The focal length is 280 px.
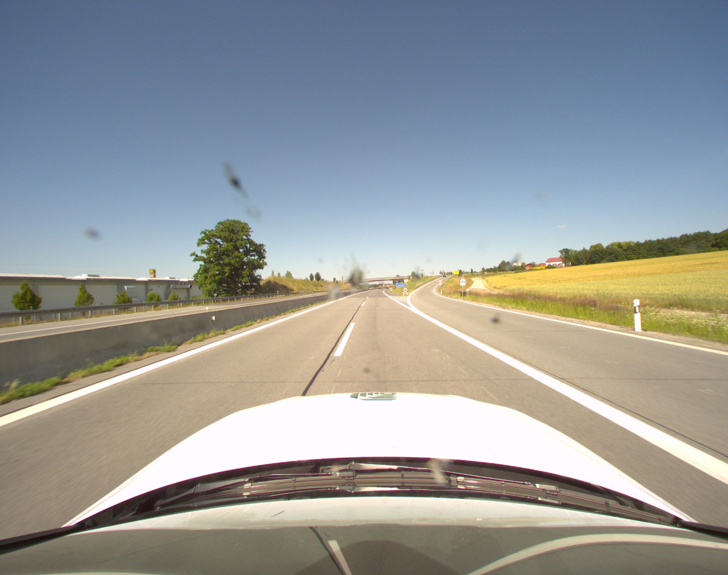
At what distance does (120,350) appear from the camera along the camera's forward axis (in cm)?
633

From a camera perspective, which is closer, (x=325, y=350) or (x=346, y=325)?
(x=325, y=350)

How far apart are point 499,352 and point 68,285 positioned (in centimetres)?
8014

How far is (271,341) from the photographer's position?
26.8ft

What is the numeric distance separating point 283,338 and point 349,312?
8.65 meters

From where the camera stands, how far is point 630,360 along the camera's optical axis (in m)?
5.51

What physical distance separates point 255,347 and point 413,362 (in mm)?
4243

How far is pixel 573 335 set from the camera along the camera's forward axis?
8.22m

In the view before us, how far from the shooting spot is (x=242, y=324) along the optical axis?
1197 centimetres

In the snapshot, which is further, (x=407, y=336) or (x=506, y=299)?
(x=506, y=299)

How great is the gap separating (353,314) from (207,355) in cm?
1001

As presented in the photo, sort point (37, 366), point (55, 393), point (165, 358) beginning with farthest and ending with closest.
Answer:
point (165, 358) > point (37, 366) > point (55, 393)

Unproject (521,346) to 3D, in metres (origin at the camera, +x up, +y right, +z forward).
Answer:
(-1.45, 3.94, 6.98)

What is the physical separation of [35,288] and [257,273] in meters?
37.6

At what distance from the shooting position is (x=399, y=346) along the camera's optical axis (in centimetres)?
726

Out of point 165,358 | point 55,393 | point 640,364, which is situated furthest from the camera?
point 165,358

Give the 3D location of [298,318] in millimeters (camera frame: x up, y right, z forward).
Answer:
(-1552, -3343, 14436)

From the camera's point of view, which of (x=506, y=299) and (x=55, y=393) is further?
(x=506, y=299)

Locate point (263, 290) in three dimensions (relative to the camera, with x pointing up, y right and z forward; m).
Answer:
(-0.85, -27.60, 78.14)

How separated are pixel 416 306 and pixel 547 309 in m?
8.48

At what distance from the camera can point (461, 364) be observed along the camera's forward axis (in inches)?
214

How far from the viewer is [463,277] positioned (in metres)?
39.8

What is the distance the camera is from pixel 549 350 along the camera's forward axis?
6538mm
